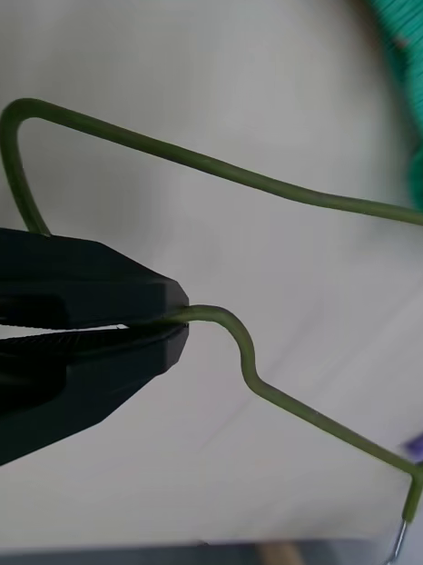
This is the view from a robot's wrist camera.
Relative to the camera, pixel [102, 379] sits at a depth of 6.6 centimeters.
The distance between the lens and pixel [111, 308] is 6.6 centimeters.
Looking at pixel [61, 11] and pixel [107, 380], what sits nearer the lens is pixel [107, 380].
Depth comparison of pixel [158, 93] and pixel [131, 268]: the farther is pixel [158, 93].
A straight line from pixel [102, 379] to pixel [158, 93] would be 10.0 centimeters long.
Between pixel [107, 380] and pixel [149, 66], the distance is 10.4 centimeters.
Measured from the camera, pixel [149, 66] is 11.8 centimeters away.
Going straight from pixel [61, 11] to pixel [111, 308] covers 9.8 centimeters.
